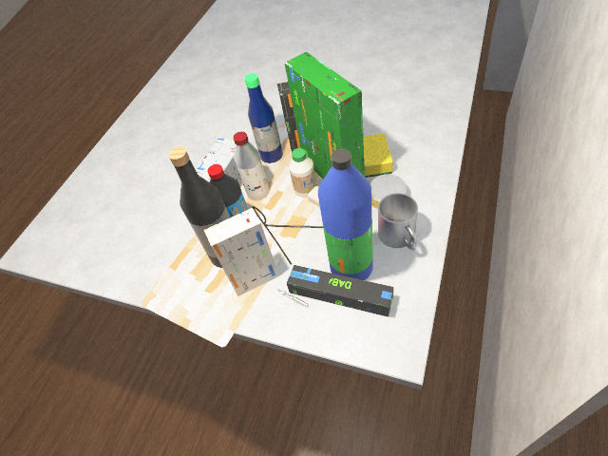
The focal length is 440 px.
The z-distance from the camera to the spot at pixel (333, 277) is 85.0 cm.
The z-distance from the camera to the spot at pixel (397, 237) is 88.6 cm.
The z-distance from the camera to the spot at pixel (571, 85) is 98.7 cm.
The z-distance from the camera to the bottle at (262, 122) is 101.6 cm.
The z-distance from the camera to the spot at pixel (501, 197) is 189.2 cm.
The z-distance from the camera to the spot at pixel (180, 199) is 80.3 cm.
